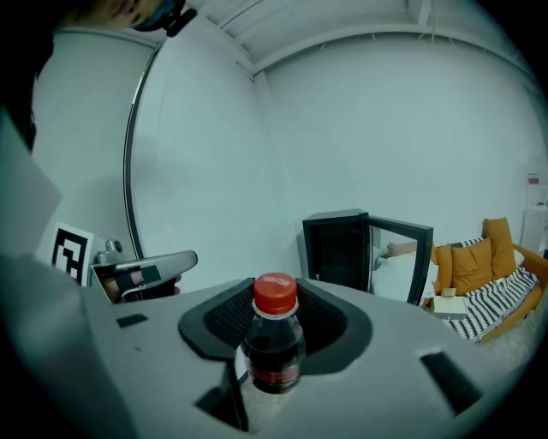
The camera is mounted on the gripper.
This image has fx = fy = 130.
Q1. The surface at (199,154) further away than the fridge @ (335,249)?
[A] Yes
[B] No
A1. [B]

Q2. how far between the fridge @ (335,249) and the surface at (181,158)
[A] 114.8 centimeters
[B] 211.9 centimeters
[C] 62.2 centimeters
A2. [A]

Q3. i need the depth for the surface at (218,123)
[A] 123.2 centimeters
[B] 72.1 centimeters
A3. [B]

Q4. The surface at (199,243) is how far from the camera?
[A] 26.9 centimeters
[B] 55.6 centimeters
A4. [B]

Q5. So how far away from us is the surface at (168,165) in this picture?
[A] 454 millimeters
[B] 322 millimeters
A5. [A]

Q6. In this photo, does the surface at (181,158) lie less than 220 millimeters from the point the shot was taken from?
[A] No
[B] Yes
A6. [A]

